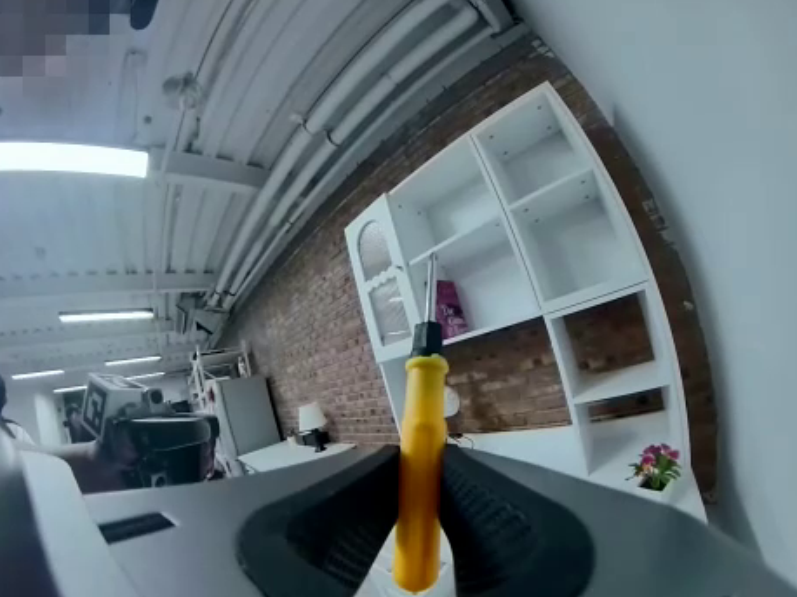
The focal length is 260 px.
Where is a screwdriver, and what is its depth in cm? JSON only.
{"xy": [421, 451], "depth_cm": 10.3}
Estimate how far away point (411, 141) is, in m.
1.348
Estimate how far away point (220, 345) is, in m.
3.859
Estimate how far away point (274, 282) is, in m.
2.516
